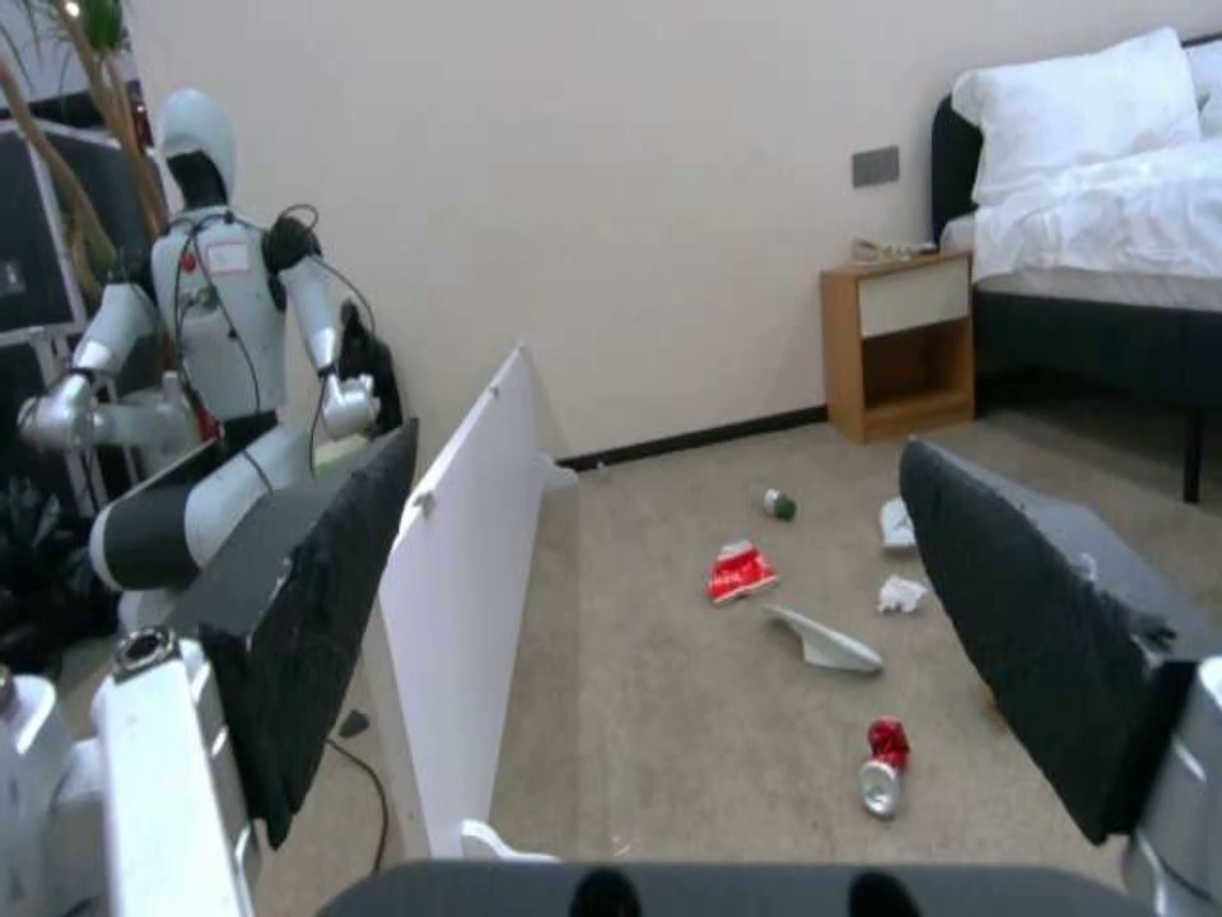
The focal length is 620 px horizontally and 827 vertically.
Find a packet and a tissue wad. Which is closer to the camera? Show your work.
Packet: pixel (744, 569), depth ≈ 142.6 cm
Tissue wad: pixel (901, 595), depth ≈ 124.7 cm
Depths: 124.7 < 142.6
Closer to the camera: tissue wad
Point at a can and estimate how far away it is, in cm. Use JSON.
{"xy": [882, 769], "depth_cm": 84.4}
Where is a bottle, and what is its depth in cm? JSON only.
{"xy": [778, 506], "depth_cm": 170.7}
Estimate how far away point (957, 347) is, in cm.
211.5
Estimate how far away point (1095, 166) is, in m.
1.79
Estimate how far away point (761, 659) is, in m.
1.20
